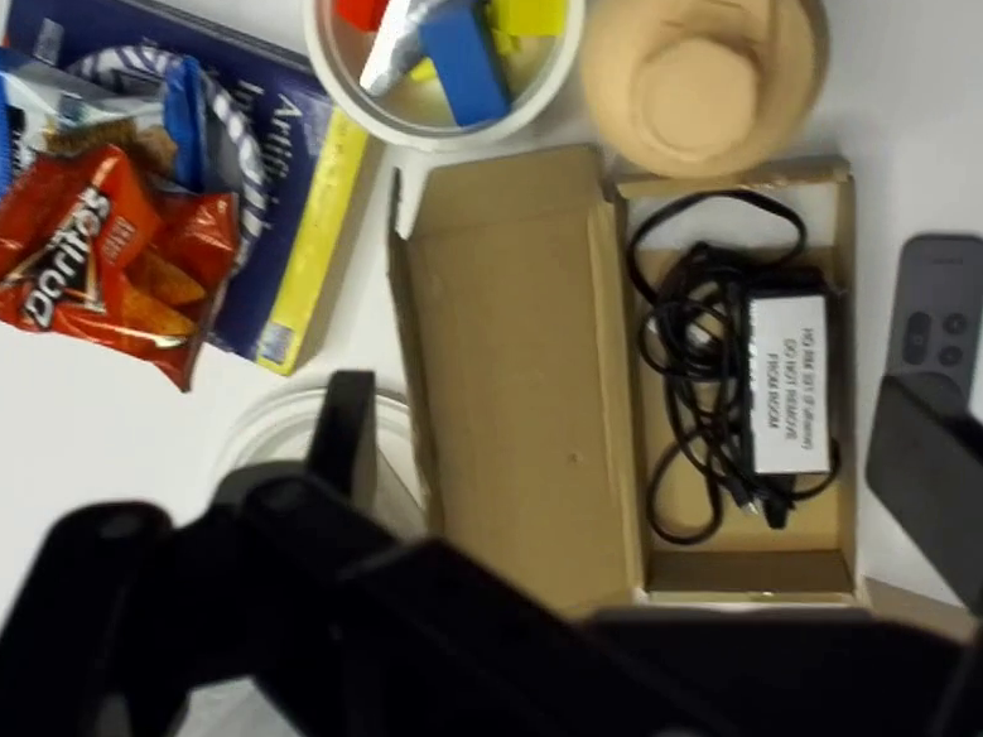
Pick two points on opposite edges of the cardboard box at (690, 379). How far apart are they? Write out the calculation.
Real size ≈ 25.4 cm
Edges: (408, 383), (850, 377)
Size in the image = √((850 - 408)² + (383 - 377)²) = 442 px
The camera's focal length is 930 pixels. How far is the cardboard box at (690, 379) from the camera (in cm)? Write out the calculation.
Distance from the camera = focal length · real size / size in the image = 930 · 25.4 / 442 = 53.4 cm
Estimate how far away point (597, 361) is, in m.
0.533
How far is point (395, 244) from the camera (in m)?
0.475
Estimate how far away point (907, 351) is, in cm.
53.4
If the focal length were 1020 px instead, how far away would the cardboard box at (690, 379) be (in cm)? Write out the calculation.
Distance from the camera = focal length · real size / size in the image = 1020 · 25.4 / 442 = 58.6 cm
